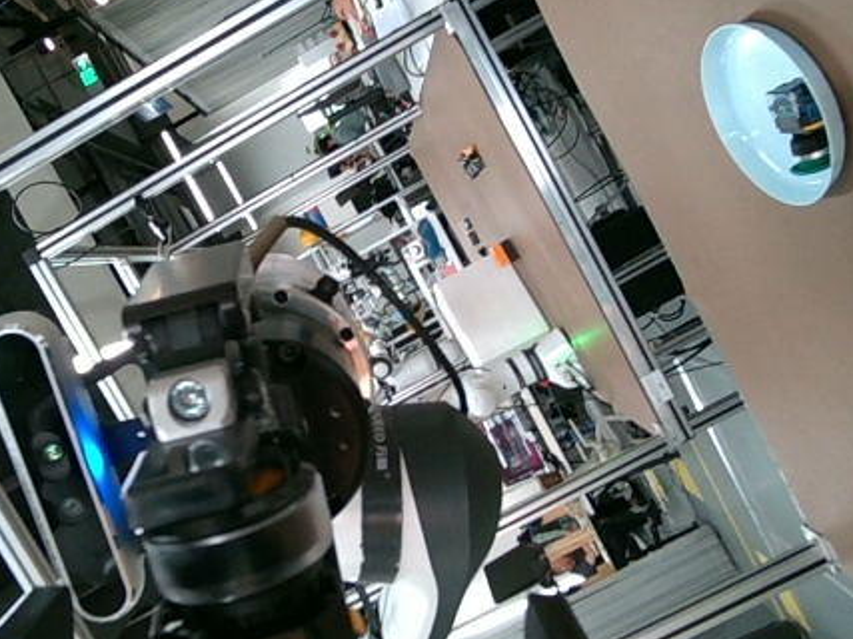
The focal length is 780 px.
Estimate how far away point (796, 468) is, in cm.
115.6
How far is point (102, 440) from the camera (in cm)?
29.0
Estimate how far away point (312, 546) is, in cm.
17.3
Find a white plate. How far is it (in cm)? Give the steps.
Pixel: (748, 56)
Edges: (731, 24), (818, 199)
Span in pixels = sqrt((818 - 731)^2 + (199 - 24)^2) = 195 px
Real span ≈ 17.8 cm
Distance = focal length * real span / span in pixels = 780 * 17.8 / 195 = 71.2 cm
